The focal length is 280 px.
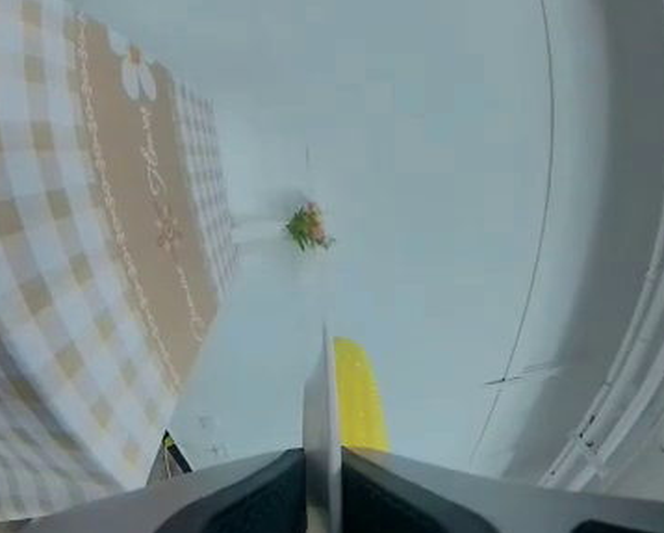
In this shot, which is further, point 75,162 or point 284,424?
point 284,424

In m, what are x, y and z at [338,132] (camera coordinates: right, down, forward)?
(0.027, -0.495, 1.013)

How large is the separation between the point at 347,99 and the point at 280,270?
2.294 ft

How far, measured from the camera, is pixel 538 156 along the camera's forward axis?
1.132m

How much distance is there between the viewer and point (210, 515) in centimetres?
4.8

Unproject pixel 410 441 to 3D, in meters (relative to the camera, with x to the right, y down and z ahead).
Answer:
(0.544, 1.138, 1.601)

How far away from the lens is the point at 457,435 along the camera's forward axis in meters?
1.655

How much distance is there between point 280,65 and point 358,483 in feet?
3.844

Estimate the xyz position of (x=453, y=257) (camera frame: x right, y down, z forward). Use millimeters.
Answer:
(544, -51, 1222)

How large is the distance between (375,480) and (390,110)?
1164 mm

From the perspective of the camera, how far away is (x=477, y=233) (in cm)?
120.4

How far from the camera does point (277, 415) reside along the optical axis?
4.525ft

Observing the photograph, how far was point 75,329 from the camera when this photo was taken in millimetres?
223

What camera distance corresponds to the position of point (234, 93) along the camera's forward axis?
91.9 centimetres

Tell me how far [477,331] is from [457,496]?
5.037 feet

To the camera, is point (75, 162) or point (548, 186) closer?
point (75, 162)

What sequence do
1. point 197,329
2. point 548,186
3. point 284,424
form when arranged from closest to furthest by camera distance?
point 197,329 < point 548,186 < point 284,424

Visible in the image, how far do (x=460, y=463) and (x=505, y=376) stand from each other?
92.2 cm

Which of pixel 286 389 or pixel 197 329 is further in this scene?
pixel 286 389

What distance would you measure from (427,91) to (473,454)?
239.1 centimetres

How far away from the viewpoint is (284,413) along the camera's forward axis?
4.528 ft

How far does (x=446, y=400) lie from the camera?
1.511 m

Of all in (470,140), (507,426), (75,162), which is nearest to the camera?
(75,162)
